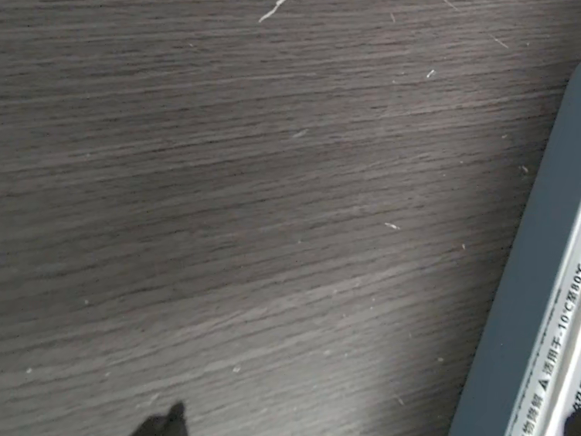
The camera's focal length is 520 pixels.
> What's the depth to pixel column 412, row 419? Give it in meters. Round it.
I'd say 0.19 m.
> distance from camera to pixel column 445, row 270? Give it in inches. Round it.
That's 7 in.
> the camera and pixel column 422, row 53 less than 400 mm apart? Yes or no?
Yes.
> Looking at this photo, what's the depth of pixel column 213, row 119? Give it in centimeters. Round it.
17 cm.
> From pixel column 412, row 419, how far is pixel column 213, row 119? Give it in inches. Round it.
Roughly 5 in.
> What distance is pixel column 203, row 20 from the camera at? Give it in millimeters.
174 mm, roughly.
